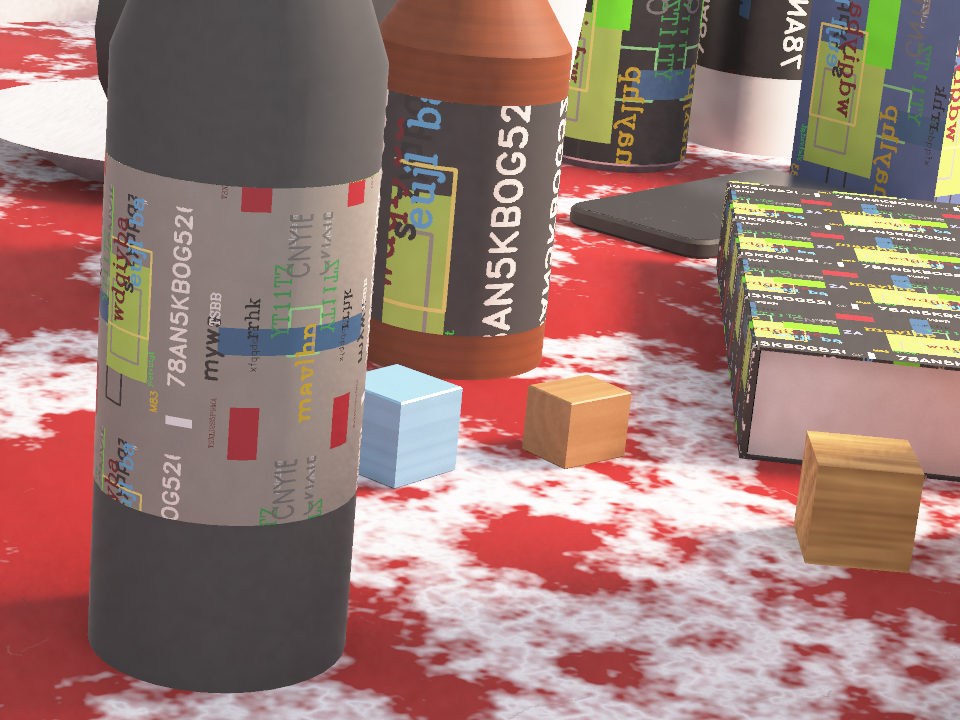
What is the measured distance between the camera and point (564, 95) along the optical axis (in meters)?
0.70

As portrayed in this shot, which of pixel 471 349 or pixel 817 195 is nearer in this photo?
pixel 471 349

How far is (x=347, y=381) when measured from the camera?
47.5 centimetres

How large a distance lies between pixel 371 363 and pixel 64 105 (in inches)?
14.06

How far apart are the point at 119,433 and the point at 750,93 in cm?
68.4

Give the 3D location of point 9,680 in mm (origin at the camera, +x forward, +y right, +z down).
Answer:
(477, -104, 71)

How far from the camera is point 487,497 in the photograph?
0.61 meters

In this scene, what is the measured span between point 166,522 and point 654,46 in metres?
0.60

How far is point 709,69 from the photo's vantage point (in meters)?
1.11

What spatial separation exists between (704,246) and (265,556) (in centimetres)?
44.9

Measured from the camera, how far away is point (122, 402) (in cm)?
46.9

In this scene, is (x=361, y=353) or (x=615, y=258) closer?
(x=361, y=353)

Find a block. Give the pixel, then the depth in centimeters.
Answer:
[858,501], 57.8 centimeters

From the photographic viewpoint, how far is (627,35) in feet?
3.34

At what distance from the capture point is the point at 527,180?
0.70m

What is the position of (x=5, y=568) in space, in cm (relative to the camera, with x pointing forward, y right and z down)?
(53.4, -11.7, 5.1)

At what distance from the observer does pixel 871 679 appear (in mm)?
517

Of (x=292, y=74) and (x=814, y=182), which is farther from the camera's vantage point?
(x=814, y=182)
